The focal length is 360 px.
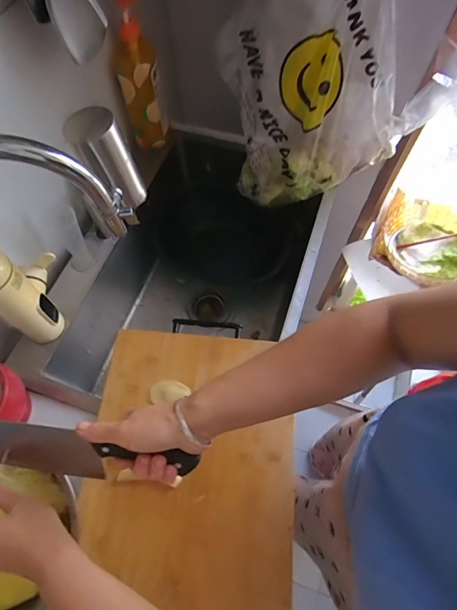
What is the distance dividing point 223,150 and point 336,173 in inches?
10.85

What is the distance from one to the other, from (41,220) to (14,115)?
0.529 feet

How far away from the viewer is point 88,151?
0.375 metres

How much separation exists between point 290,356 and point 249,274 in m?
0.701

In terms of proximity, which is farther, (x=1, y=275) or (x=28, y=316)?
(x=28, y=316)

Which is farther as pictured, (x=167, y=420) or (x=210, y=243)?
(x=210, y=243)

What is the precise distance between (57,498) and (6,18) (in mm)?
673

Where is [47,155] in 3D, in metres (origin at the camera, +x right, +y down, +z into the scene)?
(-0.167, -0.137, 0.328)

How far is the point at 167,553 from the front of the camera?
0.465 metres

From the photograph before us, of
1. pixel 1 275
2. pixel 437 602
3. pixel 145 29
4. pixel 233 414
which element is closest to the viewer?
pixel 437 602

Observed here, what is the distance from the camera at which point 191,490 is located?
497 mm

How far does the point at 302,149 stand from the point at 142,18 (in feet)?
1.676

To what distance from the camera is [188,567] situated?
456 millimetres

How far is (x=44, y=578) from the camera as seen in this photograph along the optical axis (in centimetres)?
34.0

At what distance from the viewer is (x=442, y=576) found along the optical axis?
0.648ft

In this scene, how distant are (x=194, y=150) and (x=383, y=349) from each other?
27.76 inches

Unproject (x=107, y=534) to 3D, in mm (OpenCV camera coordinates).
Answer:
(-163, 309, 472)

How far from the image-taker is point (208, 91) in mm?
867

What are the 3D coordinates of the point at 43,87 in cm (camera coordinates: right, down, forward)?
(-30.0, -35.1, 58.0)

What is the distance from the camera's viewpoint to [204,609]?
43.2cm

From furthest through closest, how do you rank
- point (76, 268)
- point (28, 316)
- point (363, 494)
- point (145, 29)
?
point (145, 29), point (76, 268), point (28, 316), point (363, 494)

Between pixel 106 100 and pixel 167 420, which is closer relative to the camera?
pixel 167 420

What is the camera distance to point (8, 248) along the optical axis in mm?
594
